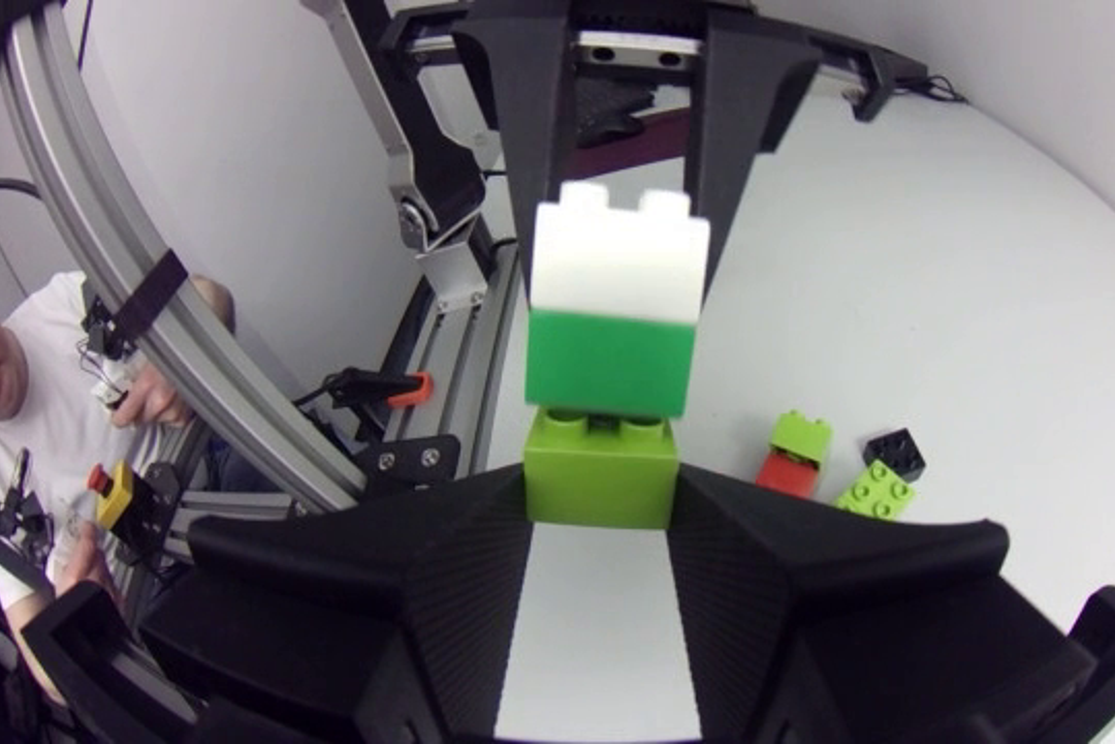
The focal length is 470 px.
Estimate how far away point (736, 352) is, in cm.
36.6
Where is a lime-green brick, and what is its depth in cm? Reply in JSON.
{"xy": [597, 463], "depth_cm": 10.2}
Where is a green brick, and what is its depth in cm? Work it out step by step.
Pixel: (608, 362)
Edge pixels: (530, 357), (688, 373)
Span in the image = sqrt((688 - 530)^2 + (373 - 357)^2) = 159 px
Actual span ≈ 3.0 cm
Distance from the camera = focal length * actual span / span in the image = 470 * 3.0 / 159 = 8.9 cm
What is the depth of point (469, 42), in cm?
10.0
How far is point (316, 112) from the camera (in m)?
1.337
